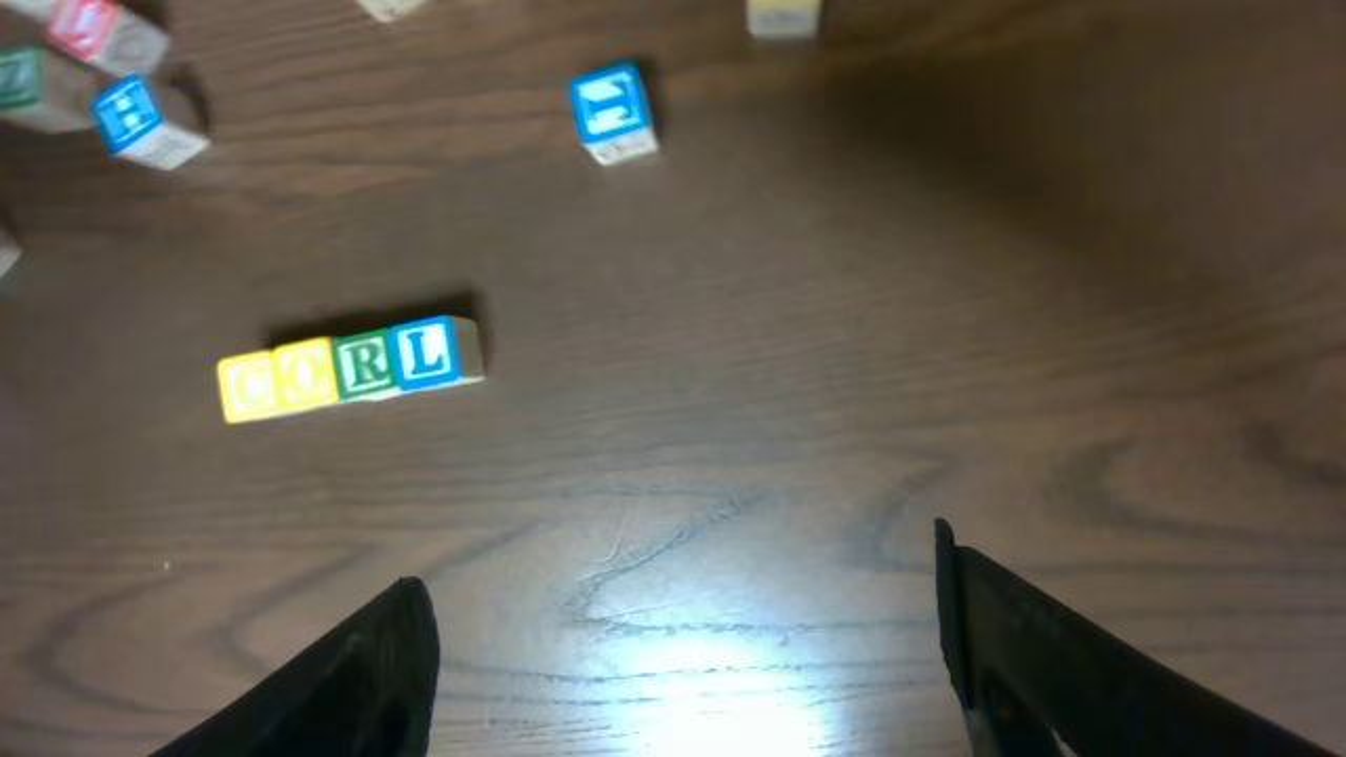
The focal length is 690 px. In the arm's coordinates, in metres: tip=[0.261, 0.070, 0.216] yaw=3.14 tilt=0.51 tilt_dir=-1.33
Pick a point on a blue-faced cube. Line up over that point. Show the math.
Blue-faced cube: pixel (615, 125)
Spot straight below the gripper: (731, 480)
Error right in the picture ≈ -0.048 m
Error up in the picture ≈ 0.154 m
Picture right, in the arm's axes = (cos(yaw), sin(yaw)) = (cos(3.14), sin(3.14)) = (-1.000, 0.002)
Picture up, in the arm's axes = (-sin(yaw), cos(yaw)) = (-0.002, -1.000)
Move = error right × picture right + error up × picture up = -0.048 × (-1.000, 0.002) + 0.154 × (-0.002, -1.000) = (0.048, -0.154) m
Goal = tip + move = (0.261, 0.070) + (0.048, -0.154) = (0.309, -0.084) m
Distance to move = √(0.048² + (-0.154)²) = 0.161 m
Lined up before the move (within 0.02 m)? 0.161 ≥ 0.02, so no
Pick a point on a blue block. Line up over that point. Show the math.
Blue block: pixel (427, 369)
Spot straight below the gripper: (731, 480)
Error right in the picture ≈ -0.134 m
Error up in the picture ≈ 0.050 m
Picture right, in the arm's axes = (cos(yaw), sin(yaw)) = (cos(3.14), sin(3.14)) = (-1.000, 0.002)
Picture up, in the arm's axes = (-sin(yaw), cos(yaw)) = (-0.002, -1.000)
Move = error right × picture right + error up × picture up = -0.134 × (-1.000, 0.002) + 0.050 × (-0.002, -1.000) = (0.134, -0.050) m
Goal = tip + move = (0.261, 0.070) + (0.134, -0.050) = (0.395, 0.020) m
Distance to move = √(0.134² + (-0.050)²) = 0.143 m
Lined up before the move (within 0.02 m)? 0.143 ≥ 0.02, so no
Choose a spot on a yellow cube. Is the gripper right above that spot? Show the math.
Yellow cube: pixel (301, 360)
Spot straight below the gripper: (731, 480)
Error right in the picture ≈ -0.196 m
Error up in the picture ≈ 0.054 m
Picture right, in the arm's axes = (cos(yaw), sin(yaw)) = (cos(3.14), sin(3.14)) = (-1.000, 0.002)
Picture up, in the arm's axes = (-sin(yaw), cos(yaw)) = (-0.002, -1.000)
Move = error right × picture right + error up × picture up = -0.196 × (-1.000, 0.002) + 0.054 × (-0.002, -1.000) = (0.196, -0.054) m
Goal = tip + move = (0.261, 0.070) + (0.196, -0.054) = (0.457, 0.016) m
Distance to move = √(0.196² + (-0.054)²) = 0.203 m
Lined up (within 0.02 m)? 0.203 ≥ 0.02, so no
